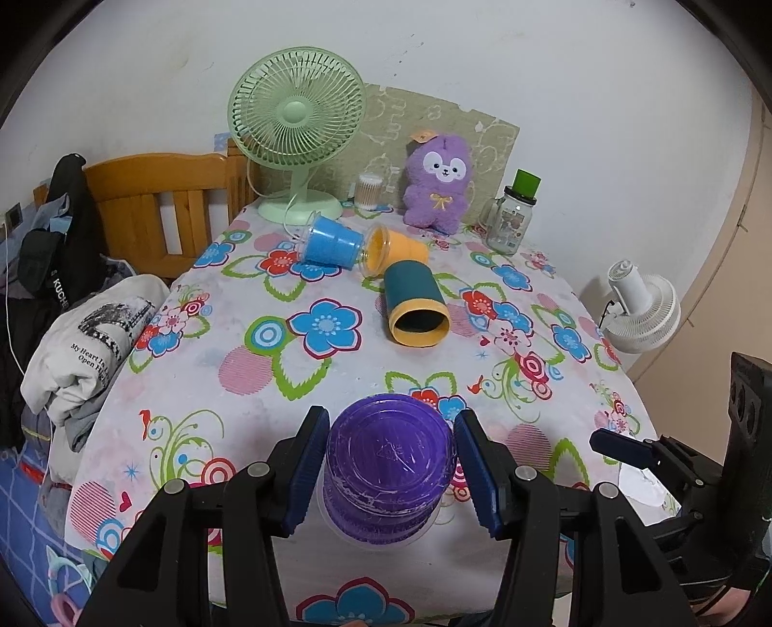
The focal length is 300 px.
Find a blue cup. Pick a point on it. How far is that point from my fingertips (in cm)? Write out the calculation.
Where the fingertips would meet: at (387, 413), depth ≈ 13.1 cm
Blue cup: at (328, 242), depth ≈ 38.3 cm
Ahead = object depth − fingertip depth = 38.3 − 13.1 = 25.2 cm
Right of the fingertips ≈ -8.1 cm
Down from the fingertips ≈ -16.1 cm
Distance = √(ahead² + right² + down²) = √(25.2² + (-8.1)² + (-16.1)²) = 31.0 cm
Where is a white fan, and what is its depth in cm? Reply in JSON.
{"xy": [636, 336], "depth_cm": 63.3}
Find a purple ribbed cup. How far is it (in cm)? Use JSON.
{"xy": [390, 467], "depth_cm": 10.6}
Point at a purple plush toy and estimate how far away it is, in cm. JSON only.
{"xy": [438, 166], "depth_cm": 52.6}
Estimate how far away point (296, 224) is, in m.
0.50
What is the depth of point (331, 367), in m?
0.29
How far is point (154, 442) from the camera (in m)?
0.18
